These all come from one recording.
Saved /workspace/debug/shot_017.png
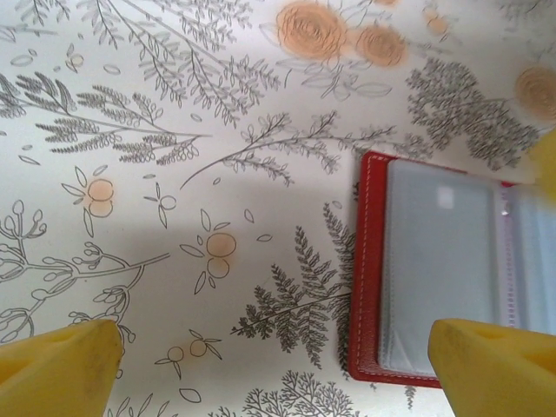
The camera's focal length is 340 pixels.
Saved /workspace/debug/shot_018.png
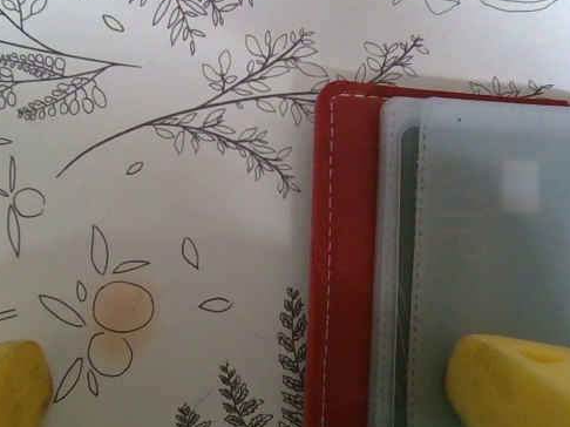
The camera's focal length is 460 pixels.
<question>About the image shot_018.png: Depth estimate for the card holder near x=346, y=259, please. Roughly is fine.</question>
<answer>96 mm</answer>
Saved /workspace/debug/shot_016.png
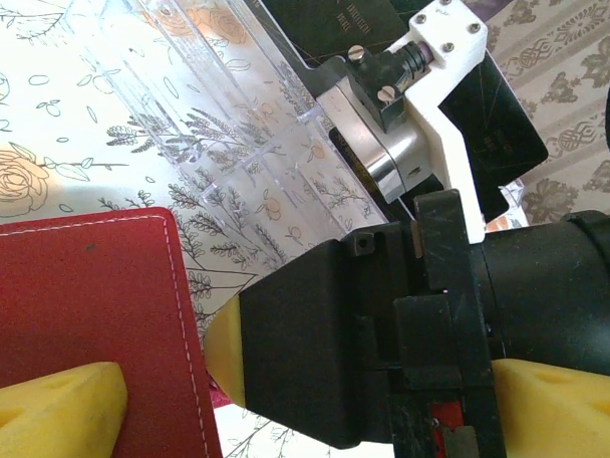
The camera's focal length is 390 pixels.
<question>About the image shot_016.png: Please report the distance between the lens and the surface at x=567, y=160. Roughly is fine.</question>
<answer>524 mm</answer>
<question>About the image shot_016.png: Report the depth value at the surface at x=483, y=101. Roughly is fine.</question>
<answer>196 mm</answer>
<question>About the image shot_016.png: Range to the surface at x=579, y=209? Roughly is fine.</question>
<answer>514 mm</answer>
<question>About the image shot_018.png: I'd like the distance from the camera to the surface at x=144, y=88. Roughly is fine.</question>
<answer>99 mm</answer>
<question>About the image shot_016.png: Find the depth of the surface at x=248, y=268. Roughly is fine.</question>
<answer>192 mm</answer>
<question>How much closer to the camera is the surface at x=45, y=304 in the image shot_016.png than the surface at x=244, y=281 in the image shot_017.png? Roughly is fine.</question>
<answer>50 mm</answer>
